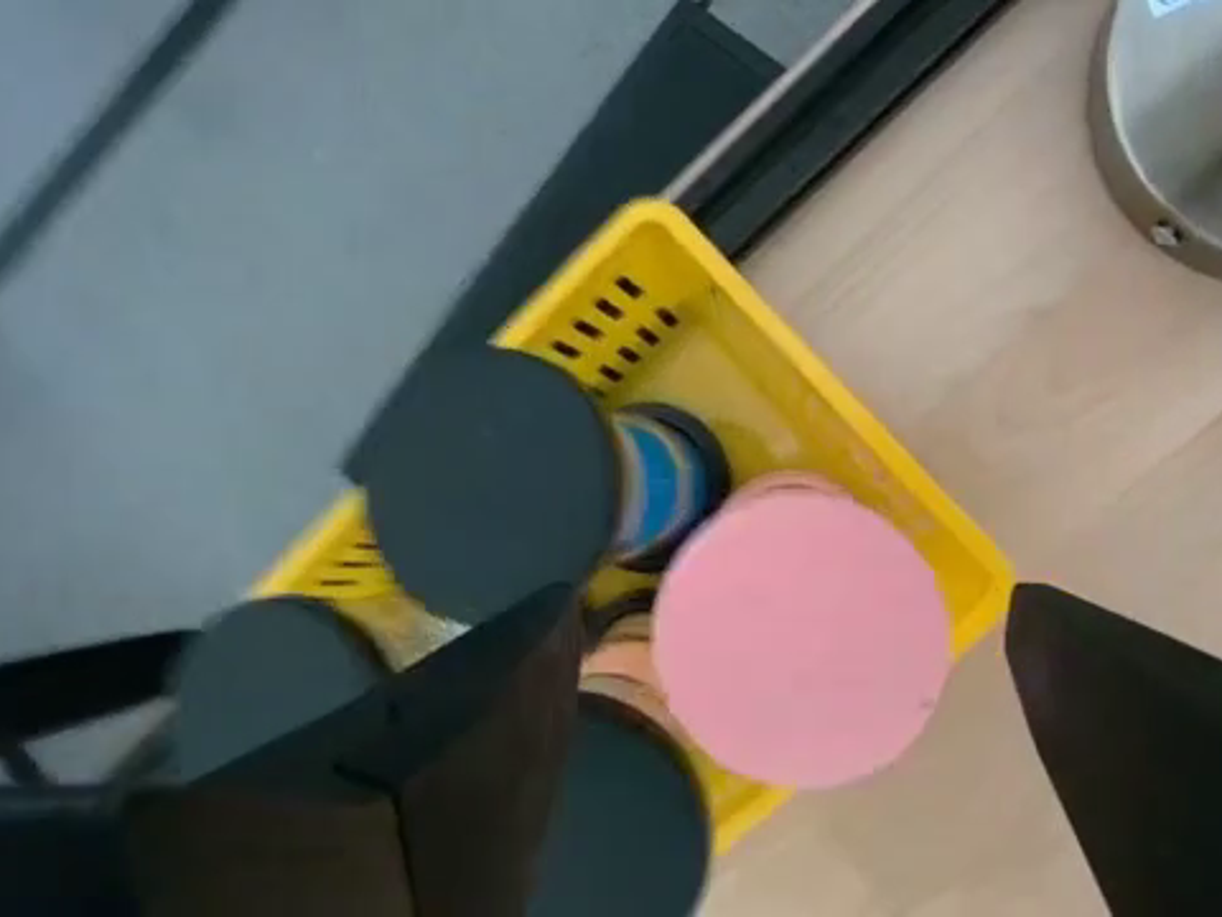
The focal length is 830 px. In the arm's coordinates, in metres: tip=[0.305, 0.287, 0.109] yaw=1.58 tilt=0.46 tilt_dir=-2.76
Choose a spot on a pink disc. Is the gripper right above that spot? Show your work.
Pink disc: pixel (800, 632)
Where the gripper would land: (811, 591)
Offset right in the picture ≈ -0.002 m
Offset up in the picture ≈ -0.008 m
Picture right, in the arm's axes = (cos(yaw), sin(yaw)) = (cos(1.58), sin(1.58)) = (-0.009, 1.000)
Picture up, in the arm's axes = (-sin(yaw), cos(yaw)) = (-1.000, -0.009)
Move = offset right · picture right + offset up · picture up = -0.002 · (-0.009, 1.000) + (-0.008) · (-1.000, -0.009) = (0.008, -0.002) m
Goal = tip + move = (0.305, 0.287) + (0.008, -0.002) = (0.313, 0.285) m
Length of the move = √(0.008² + (-0.002)²) = 0.008 m
Lined up (within 0.02 m)? 0.008 < 0.02, so yes
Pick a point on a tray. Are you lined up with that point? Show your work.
Tray: pixel (637, 306)
Where the gripper would land: (811, 591)
Offset right in the picture ≈ -0.044 m
Offset up in the picture ≈ 0.064 m
Picture right, in the arm's axes = (cos(yaw), sin(yaw)) = (cos(1.58), sin(1.58)) = (-0.009, 1.000)
Picture up, in the arm's axes = (-sin(yaw), cos(yaw)) = (-1.000, -0.009)
Move = offset right · picture right + offset up · picture up = -0.044 · (-0.009, 1.000) + 0.064 · (-1.000, -0.009) = (-0.064, -0.045) m
Goal = tip + move = (0.305, 0.287) + (-0.064, -0.045) = (0.241, 0.242) m
Length of the move = √((-0.064)² + (-0.045)²) = 0.078 m
Lined up (within 0.02 m)? 0.078 ≥ 0.02, so no
